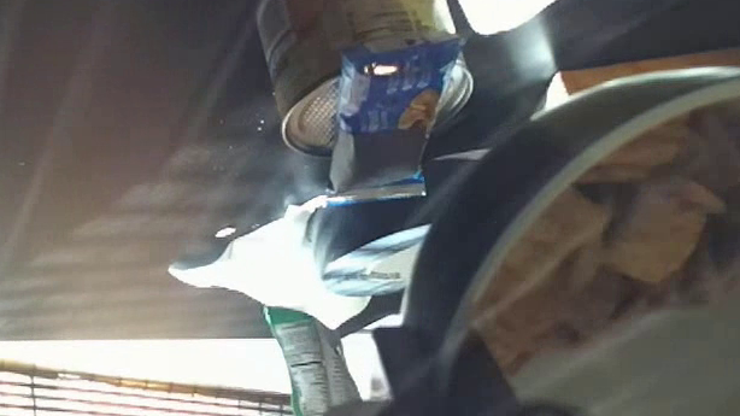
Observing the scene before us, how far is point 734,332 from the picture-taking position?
0.636ft

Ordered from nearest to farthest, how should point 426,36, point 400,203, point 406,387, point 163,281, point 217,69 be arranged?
1. point 406,387
2. point 426,36
3. point 217,69
4. point 400,203
5. point 163,281

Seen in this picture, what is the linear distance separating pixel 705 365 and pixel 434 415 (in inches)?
3.56

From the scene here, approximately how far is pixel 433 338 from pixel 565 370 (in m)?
0.05

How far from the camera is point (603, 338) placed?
0.19 m

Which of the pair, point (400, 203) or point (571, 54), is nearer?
point (571, 54)

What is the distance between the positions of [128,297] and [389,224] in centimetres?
27.5

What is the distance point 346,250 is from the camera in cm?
62.0

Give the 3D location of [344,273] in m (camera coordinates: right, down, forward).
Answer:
(-0.020, 0.049, 0.654)

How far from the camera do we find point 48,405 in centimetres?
144.8

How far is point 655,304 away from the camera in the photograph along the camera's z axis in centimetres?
19.3

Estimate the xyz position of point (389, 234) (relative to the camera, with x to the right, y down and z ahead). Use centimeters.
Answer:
(1.2, 1.9, 60.6)

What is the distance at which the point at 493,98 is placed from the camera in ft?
1.83

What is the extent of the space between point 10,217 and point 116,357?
101.4cm

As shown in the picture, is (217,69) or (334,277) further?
(334,277)

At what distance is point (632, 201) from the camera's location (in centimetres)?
18.2

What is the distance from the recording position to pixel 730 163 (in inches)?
7.01

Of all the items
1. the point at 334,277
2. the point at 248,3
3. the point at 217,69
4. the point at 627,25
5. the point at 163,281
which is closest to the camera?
the point at 248,3

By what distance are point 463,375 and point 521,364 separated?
45mm

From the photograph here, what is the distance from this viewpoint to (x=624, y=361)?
196 millimetres

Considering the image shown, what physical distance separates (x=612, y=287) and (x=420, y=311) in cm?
4.9

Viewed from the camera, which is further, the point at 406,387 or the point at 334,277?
the point at 334,277

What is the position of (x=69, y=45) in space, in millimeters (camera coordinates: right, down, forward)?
(-138, -74, 399)
